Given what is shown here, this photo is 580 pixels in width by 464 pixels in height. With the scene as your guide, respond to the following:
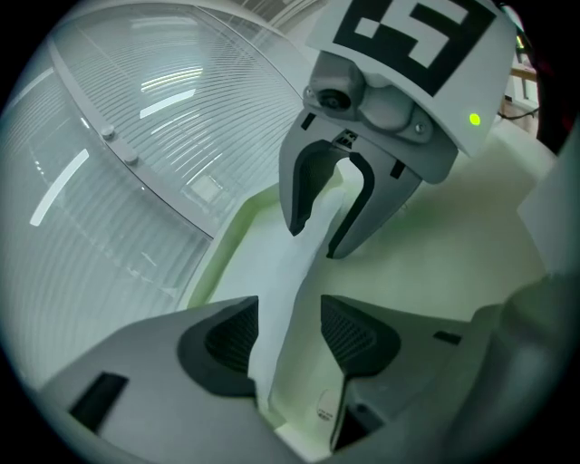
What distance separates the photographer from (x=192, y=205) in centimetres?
21.4

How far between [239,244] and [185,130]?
0.998 feet

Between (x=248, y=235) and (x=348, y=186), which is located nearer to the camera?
(x=348, y=186)

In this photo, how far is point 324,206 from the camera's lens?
0.578 ft

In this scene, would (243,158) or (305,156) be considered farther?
(243,158)

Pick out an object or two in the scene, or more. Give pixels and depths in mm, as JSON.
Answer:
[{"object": "paper", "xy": [277, 308], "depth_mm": 124}]

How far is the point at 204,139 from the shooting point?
262mm

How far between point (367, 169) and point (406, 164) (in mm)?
29

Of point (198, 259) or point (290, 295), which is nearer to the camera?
point (290, 295)

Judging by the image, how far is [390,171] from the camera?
0.273 feet

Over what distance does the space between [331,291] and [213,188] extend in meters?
0.301

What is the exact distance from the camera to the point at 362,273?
0.110 meters

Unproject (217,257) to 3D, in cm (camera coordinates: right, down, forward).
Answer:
(-10.8, 3.9, 17.9)

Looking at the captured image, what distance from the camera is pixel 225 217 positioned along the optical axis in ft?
0.921

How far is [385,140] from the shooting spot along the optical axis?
0.242 feet

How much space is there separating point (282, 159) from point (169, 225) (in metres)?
0.230

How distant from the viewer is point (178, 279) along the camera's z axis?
18.9 cm

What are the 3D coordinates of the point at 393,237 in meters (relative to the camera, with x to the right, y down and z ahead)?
(0.095, 0.007, 0.112)
